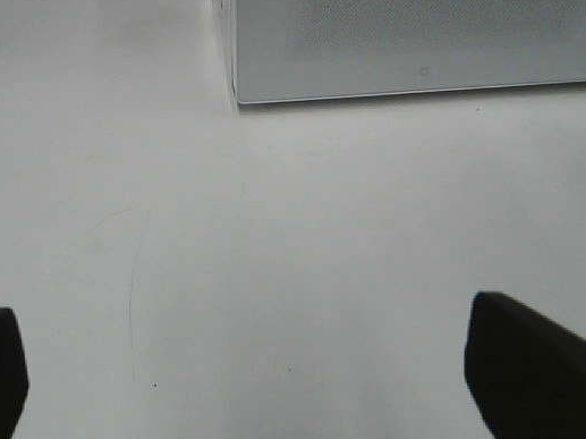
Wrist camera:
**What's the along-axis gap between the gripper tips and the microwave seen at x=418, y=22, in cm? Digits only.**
41.2

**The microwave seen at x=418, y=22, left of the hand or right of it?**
right

